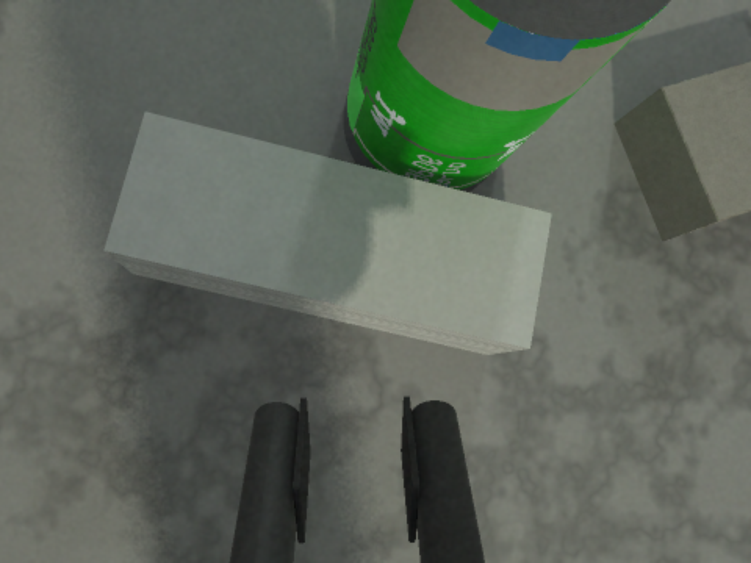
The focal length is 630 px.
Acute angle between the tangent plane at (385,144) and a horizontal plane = 90°
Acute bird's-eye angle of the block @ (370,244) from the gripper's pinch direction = 13°
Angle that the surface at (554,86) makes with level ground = 90°
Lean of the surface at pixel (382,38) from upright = 0°
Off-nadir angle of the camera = 13°
